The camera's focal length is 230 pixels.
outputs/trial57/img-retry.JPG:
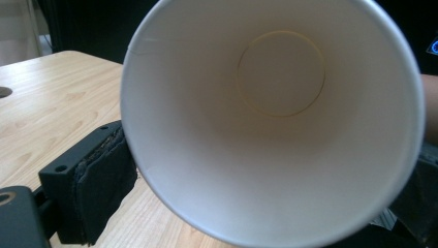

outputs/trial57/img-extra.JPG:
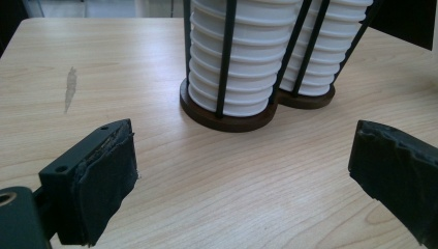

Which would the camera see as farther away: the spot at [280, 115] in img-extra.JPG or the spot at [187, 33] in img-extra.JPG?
the spot at [280, 115] in img-extra.JPG
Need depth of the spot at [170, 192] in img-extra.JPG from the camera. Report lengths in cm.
16.2 cm
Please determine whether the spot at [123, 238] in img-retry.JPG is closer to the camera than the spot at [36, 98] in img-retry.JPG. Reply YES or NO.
YES
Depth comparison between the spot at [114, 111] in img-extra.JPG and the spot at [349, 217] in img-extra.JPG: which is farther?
the spot at [114, 111] in img-extra.JPG
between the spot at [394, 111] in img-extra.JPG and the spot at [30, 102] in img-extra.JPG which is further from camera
the spot at [394, 111] in img-extra.JPG
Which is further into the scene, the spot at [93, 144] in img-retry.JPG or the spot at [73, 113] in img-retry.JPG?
the spot at [73, 113] in img-retry.JPG
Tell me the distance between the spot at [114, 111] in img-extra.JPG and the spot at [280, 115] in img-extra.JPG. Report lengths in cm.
17.3 cm
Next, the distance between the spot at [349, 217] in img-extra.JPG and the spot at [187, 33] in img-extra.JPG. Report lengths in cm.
20.5 cm
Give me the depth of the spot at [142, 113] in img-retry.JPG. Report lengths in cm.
7.5 cm
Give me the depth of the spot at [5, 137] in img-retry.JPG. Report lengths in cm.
28.7 cm
